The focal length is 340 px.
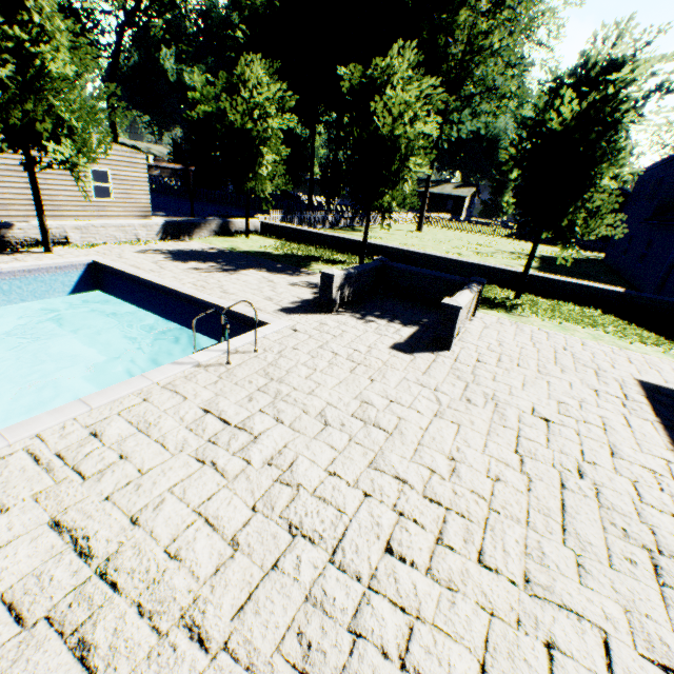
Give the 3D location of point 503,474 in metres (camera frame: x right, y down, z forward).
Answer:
(2.08, 1.71, 4.20)

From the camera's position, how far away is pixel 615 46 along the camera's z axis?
29.8 ft

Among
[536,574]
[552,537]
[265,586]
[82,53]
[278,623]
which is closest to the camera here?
[278,623]

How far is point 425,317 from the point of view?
947 centimetres

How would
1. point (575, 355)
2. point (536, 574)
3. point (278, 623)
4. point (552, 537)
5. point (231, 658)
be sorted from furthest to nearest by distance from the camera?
1. point (575, 355)
2. point (552, 537)
3. point (536, 574)
4. point (278, 623)
5. point (231, 658)

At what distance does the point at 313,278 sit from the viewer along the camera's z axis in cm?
1198

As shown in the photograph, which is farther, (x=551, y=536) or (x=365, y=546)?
(x=551, y=536)

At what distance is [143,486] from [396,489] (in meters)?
2.68

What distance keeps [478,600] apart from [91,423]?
4582 mm

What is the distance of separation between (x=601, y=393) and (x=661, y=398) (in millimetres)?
1253

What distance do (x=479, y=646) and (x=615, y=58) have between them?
1421 centimetres

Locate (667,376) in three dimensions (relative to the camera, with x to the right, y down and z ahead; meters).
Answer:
(7.47, 0.89, 7.62)

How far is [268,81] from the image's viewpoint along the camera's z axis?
1605cm

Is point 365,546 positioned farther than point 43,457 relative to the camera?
No

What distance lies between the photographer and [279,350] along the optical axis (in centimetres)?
659

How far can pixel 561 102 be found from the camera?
1040cm

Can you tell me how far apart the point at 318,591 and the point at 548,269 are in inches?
915

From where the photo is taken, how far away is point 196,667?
2.23m

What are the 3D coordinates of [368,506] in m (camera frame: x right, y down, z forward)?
(0.33, 1.78, 3.55)

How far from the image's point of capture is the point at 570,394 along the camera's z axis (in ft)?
20.7

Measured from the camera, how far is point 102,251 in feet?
39.6

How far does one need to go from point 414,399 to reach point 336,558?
2.98 meters

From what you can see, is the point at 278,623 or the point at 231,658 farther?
the point at 278,623
